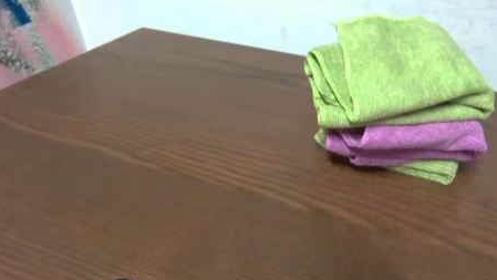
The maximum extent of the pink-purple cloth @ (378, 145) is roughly one hundred forty-six millimetres.
